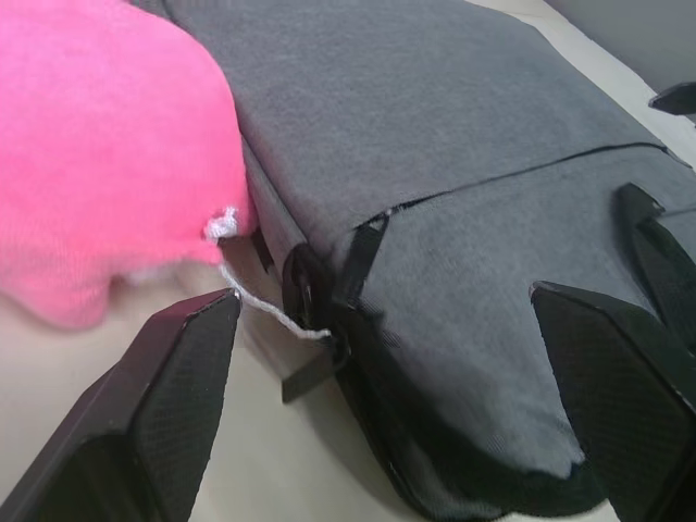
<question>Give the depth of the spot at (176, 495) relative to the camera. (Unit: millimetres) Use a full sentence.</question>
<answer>The camera sees the spot at (176, 495) at a depth of 67 mm.</answer>
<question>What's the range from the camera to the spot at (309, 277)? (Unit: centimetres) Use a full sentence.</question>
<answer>The spot at (309, 277) has a depth from the camera of 12.8 cm.</answer>
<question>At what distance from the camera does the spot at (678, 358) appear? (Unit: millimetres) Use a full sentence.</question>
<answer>In camera coordinates, the spot at (678, 358) has a depth of 64 mm.</answer>
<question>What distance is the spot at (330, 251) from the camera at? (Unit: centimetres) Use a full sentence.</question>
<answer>In this image, the depth of the spot at (330, 251) is roughly 13.2 cm.</answer>
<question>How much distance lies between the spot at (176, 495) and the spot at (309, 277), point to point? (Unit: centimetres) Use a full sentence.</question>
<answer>In the real scene, the spot at (176, 495) and the spot at (309, 277) are separated by 7.1 cm, point to point.</answer>
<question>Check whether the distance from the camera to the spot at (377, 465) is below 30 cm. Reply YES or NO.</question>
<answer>YES.</answer>
